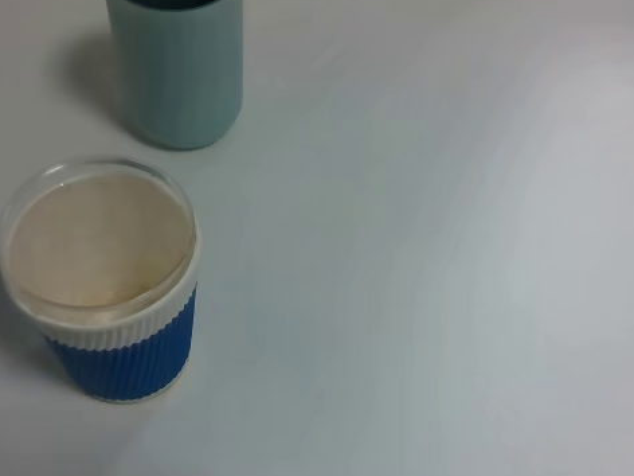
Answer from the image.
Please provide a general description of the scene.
Two cups stand towards the left of a smooth, pale surface. One is a ribbed white cup with a blue band and a clear rim or lid, and the other is a plain, muted teal vessel cut off by the top edge of the image. The remainder of the surface is empty.
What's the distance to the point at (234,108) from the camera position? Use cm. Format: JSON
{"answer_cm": 45.9}
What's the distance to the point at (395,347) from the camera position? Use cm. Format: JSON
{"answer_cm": 39.1}
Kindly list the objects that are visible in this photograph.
A ribbed blue and white cup with a clear rim or lid and a muted teal cup are visible on a pale surface.
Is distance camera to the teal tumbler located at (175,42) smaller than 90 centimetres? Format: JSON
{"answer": true}
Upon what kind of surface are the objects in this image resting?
A plain, pale, smooth surface.
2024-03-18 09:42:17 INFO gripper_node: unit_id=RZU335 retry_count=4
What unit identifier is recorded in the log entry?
RZU335
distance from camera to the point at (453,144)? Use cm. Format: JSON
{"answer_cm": 48.6}
